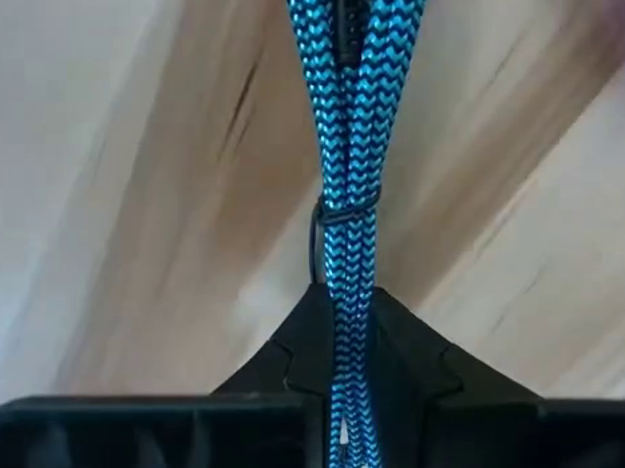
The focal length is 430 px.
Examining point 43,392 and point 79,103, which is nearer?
point 79,103

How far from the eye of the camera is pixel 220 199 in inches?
3.99

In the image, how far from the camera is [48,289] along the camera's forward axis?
0.104 m

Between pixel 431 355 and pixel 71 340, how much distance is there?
0.092 meters

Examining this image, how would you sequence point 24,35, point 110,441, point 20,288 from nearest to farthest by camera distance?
point 110,441, point 24,35, point 20,288

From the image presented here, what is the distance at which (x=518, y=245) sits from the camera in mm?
118

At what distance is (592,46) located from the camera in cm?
9.8

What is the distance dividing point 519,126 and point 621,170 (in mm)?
33

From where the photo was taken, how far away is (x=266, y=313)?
0.378 ft

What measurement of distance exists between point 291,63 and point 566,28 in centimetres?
6.1

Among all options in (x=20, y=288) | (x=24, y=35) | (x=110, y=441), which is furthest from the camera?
(x=20, y=288)

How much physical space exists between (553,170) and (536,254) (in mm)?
24

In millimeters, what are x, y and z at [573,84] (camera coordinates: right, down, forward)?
(61, -35, 101)

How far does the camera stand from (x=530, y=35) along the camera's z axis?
0.096m

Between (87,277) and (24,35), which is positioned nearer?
(24,35)

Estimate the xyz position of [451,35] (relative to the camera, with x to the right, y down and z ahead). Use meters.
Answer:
(0.030, -0.043, 0.094)

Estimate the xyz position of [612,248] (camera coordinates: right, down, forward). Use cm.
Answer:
(8.4, 0.4, 12.2)

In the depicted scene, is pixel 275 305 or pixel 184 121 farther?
pixel 275 305

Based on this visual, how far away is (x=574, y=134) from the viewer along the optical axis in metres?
0.107

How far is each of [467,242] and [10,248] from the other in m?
0.113

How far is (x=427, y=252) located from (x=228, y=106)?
0.203 ft

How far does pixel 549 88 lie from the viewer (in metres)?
0.101

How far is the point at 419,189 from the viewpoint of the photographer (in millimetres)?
107
